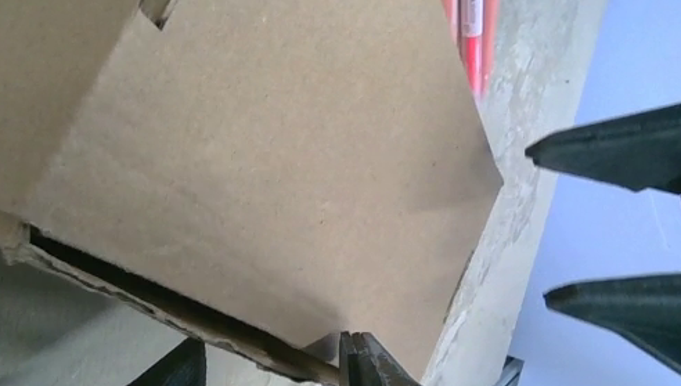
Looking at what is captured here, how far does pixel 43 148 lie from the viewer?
0.07 metres

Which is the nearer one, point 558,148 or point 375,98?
point 375,98

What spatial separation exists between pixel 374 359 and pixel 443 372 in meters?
0.33

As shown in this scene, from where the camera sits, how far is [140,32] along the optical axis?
76mm

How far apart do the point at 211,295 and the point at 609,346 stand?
0.62m

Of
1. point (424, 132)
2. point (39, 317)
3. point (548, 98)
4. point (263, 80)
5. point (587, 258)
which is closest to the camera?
point (263, 80)

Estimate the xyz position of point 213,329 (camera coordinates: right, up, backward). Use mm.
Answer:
(-23, -25, -106)

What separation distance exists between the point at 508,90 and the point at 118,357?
305 millimetres

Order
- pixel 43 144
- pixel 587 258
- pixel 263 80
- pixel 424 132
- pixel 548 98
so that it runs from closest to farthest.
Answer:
pixel 43 144 < pixel 263 80 < pixel 424 132 < pixel 548 98 < pixel 587 258

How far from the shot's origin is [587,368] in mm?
638

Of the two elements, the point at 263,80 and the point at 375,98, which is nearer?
the point at 263,80

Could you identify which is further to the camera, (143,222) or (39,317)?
(39,317)

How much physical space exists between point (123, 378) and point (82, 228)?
10.0 cm

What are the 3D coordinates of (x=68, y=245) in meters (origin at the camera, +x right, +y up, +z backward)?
(-0.036, -0.007, -0.076)

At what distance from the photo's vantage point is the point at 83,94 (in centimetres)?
7.2

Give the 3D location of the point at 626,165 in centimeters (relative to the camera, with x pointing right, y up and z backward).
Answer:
(8.9, 0.8, -18.9)

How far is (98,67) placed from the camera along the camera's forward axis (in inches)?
2.87

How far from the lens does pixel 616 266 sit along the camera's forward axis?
0.61 m

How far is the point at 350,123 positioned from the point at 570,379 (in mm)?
617

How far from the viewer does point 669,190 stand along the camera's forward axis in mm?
210

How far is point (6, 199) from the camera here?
2.72 inches

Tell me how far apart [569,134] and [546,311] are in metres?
0.53

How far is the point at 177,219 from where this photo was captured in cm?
9.0
